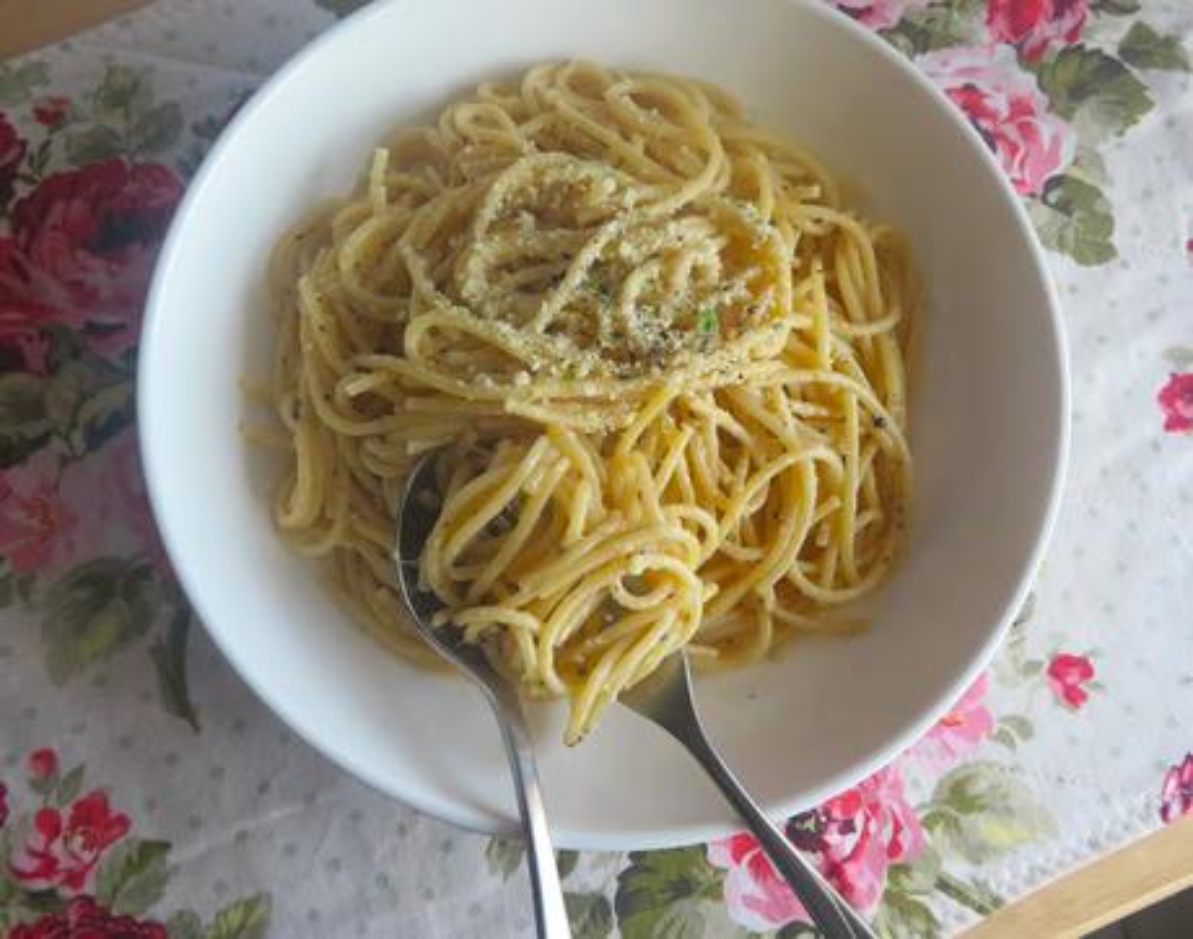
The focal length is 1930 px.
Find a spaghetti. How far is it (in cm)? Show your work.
Location: (597, 380)
Endpoints: (271, 276), (909, 478)
Apparent span = √((909 - 271)² + (478 - 276)²) = 669 px
Actual span ≈ 16.5 cm
Distance from the camera = focal length · actual span / apparent span = 1930 · 16.5 / 669 = 47.6 cm
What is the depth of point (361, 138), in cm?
49.7
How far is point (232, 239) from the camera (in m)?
0.474
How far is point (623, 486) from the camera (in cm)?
46.2
